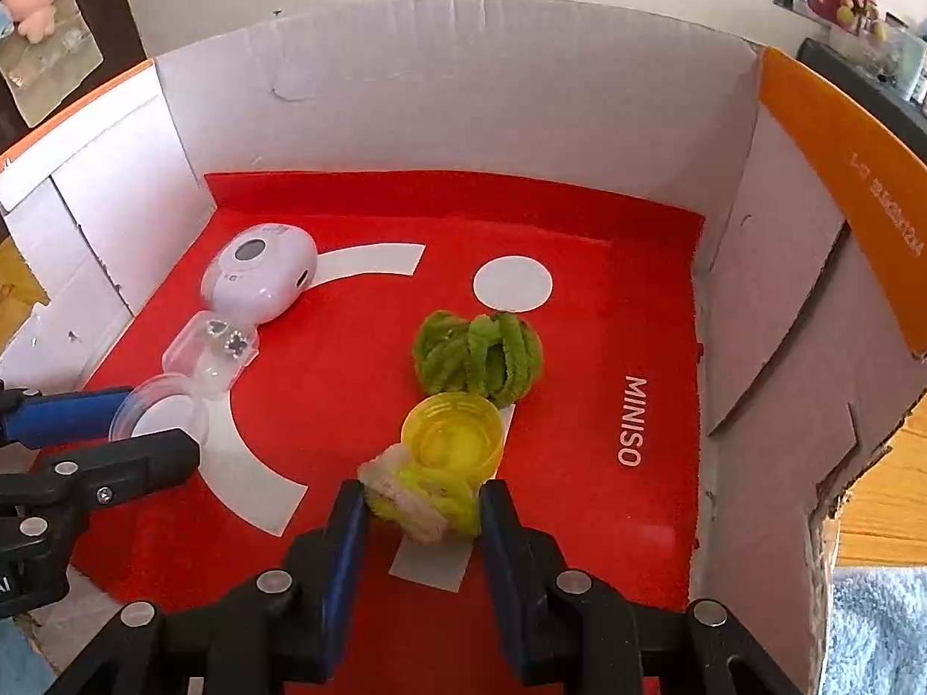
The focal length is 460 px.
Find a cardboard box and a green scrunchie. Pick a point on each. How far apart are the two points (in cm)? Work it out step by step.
Cardboard box: pixel (714, 129), depth ≈ 12.4 cm
Green scrunchie: pixel (491, 357), depth ≈ 13.3 cm
Offset in the image plane ≈ 12.1 cm
Depth offset = 13.3 - 12.4 = 0.9 cm
Total distance = √(offset in the image plane² + depth offset²) = √(12.1² + 0.9²) = 12.1 cm
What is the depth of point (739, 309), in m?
0.128
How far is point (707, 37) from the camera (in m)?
0.099
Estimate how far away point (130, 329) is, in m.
0.200
